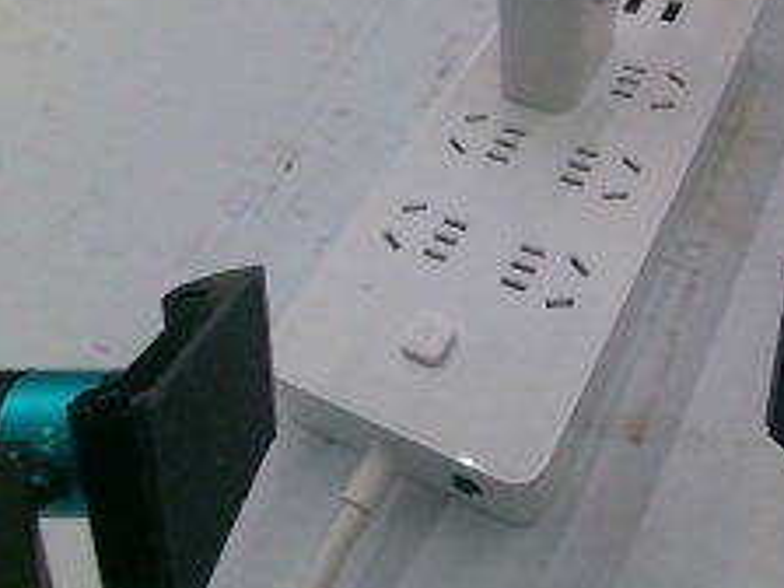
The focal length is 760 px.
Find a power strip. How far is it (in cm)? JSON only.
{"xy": [446, 327], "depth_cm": 20.3}
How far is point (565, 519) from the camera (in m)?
0.20
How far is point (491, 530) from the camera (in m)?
0.20
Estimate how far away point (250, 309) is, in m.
0.10
